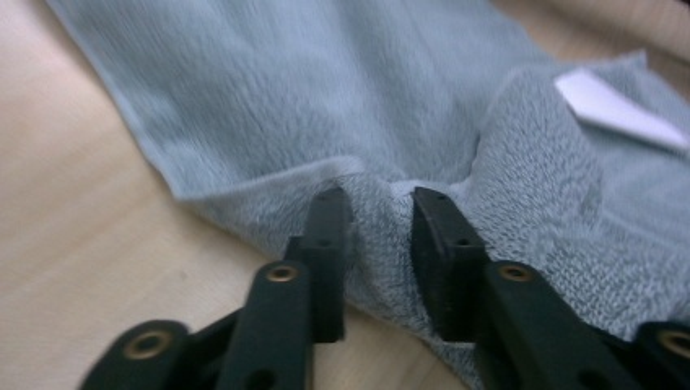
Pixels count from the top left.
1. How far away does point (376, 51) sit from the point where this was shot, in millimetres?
roughly 181 millimetres
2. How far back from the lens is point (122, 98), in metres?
roughly 0.133 metres
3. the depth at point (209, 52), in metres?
roughly 0.134 metres
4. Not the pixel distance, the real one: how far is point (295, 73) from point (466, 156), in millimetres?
roughly 90 millimetres
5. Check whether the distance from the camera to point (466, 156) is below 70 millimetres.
no
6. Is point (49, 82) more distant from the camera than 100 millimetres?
yes
